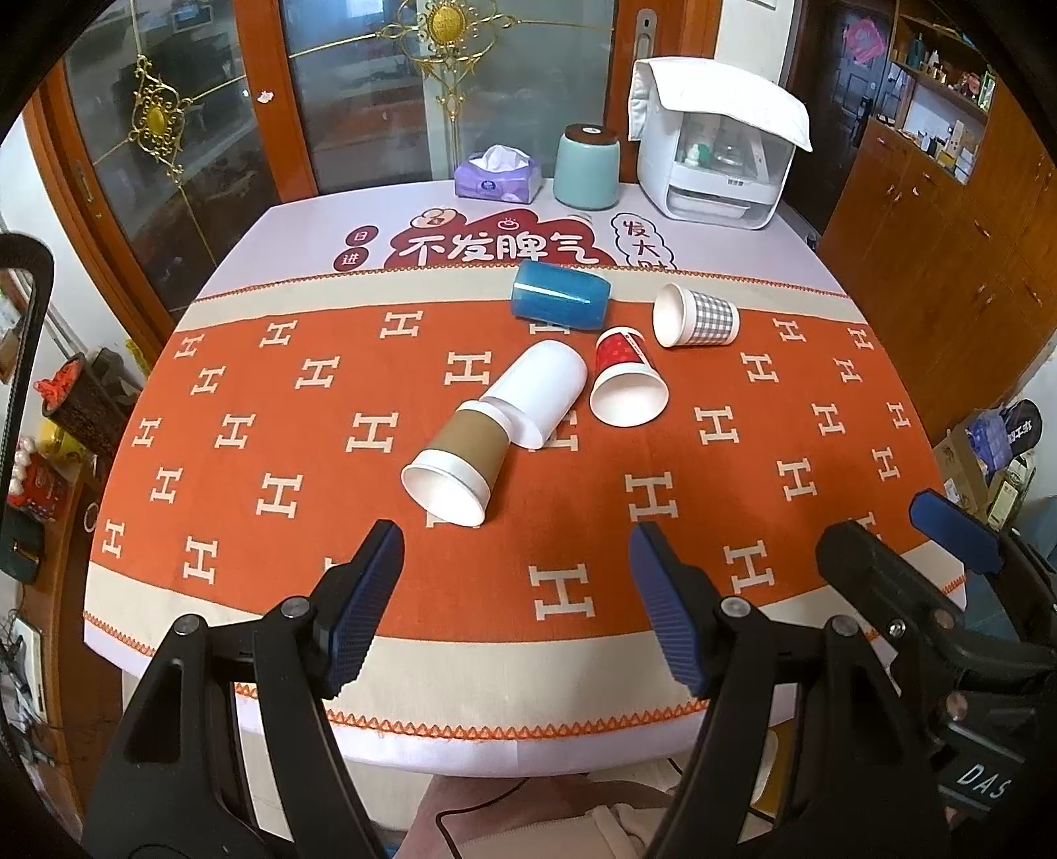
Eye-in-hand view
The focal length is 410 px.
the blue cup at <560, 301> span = 10.7 centimeters.
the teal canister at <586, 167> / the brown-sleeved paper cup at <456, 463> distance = 54.9 centimeters.
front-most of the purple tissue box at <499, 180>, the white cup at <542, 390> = The white cup.
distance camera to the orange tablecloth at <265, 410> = 40.1 centimeters.
